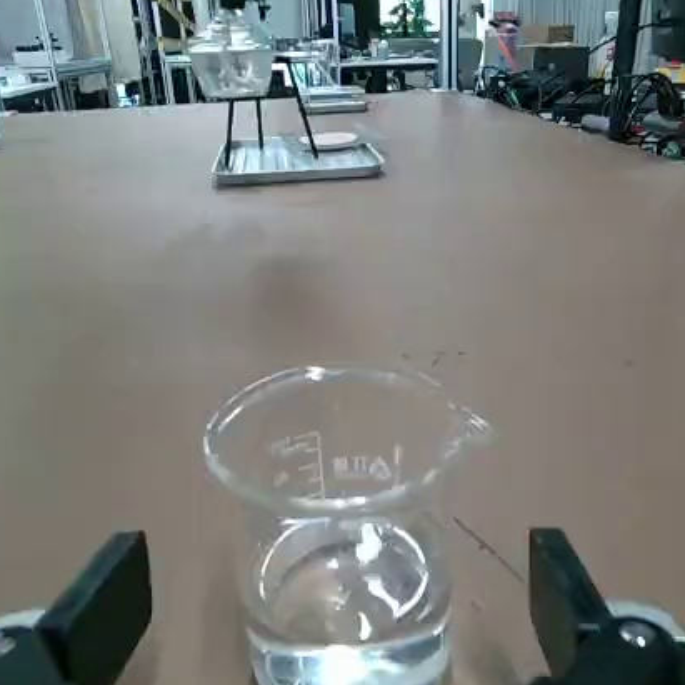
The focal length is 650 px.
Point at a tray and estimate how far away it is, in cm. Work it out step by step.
Position in the image: (284, 160)
Edges: (213, 163), (378, 152)
Size in pixels = sqrt((378 - 213)**2 + (163 - 152)**2) = 165 px
Actual size ~ 20.5 cm
Distance = focal length * actual size / size in pixels = 650 * 20.5 / 165 = 80.8 cm
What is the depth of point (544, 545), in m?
0.125
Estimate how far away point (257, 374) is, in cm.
31.6
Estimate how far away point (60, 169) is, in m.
0.848
